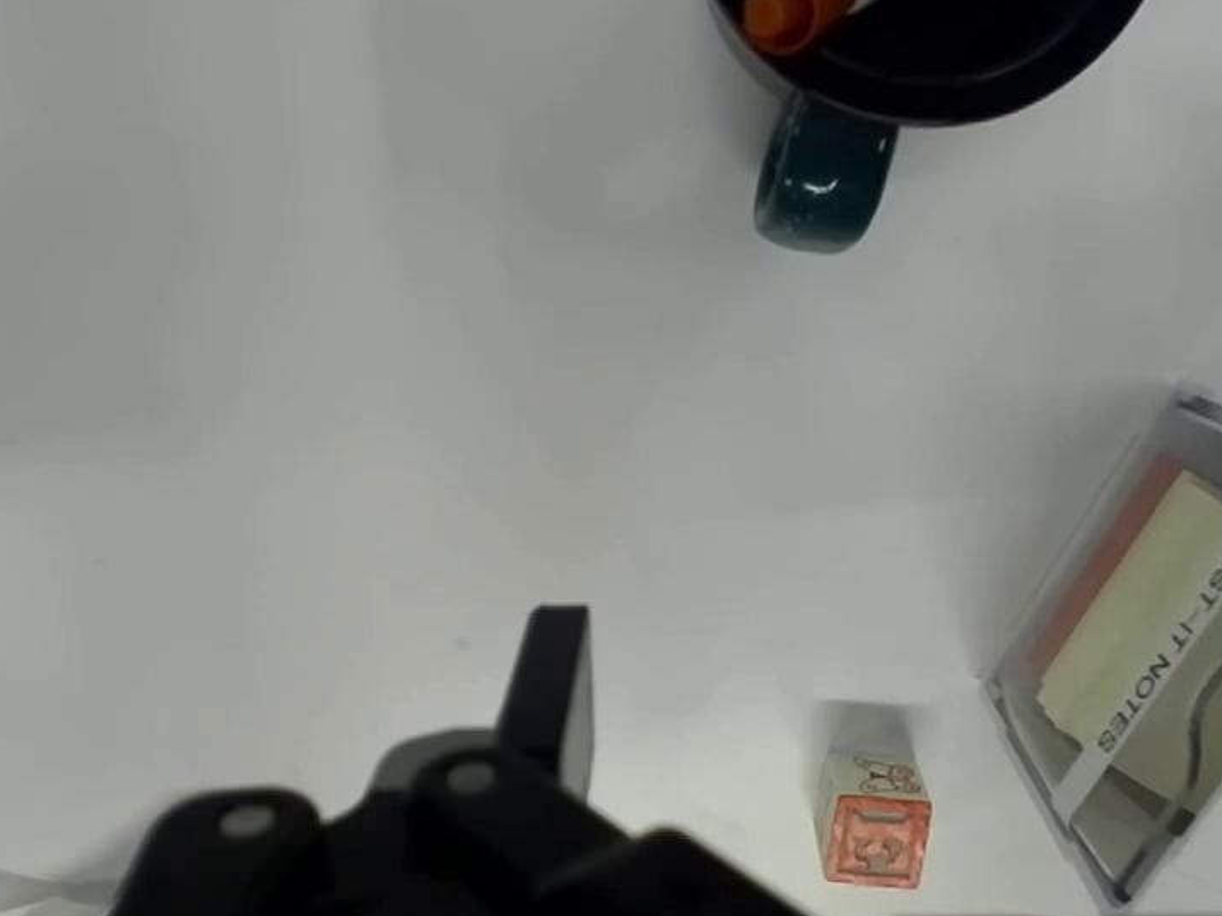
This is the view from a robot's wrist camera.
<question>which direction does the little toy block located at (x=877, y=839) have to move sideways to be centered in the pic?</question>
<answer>left</answer>
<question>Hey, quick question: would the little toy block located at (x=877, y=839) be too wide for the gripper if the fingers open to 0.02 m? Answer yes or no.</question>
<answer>Yes.</answer>
